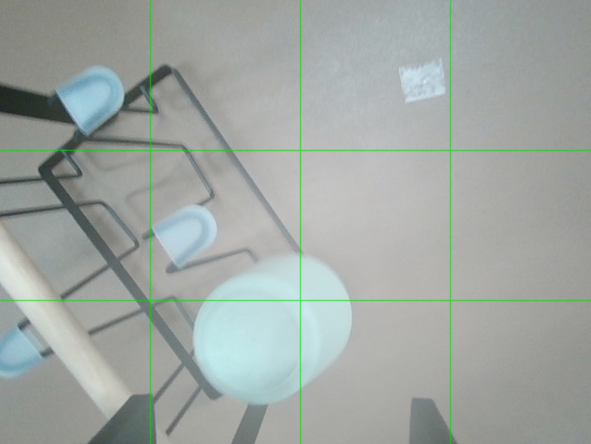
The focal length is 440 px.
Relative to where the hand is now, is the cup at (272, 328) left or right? left
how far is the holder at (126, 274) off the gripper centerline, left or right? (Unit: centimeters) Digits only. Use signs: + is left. 13.6
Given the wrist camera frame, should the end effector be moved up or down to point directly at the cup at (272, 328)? up
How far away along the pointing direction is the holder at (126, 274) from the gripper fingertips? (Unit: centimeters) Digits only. 18.3
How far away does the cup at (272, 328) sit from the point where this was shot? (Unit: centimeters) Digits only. 22.4
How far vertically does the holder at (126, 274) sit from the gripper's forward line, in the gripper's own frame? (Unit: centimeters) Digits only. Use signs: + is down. -1.9
